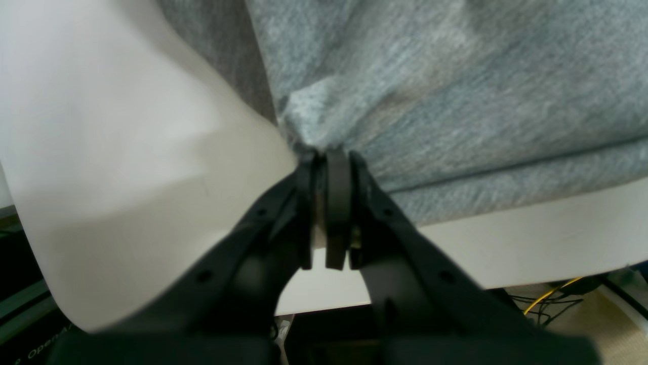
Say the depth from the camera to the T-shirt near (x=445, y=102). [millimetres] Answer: ~136 mm
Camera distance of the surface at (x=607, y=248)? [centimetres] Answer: ~16.2 cm
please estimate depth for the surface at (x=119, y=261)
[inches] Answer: ~9.3 in
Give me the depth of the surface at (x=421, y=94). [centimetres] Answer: ~13.3 cm
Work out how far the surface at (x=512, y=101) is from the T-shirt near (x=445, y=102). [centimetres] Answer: ~3.5 cm
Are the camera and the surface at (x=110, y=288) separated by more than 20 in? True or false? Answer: false
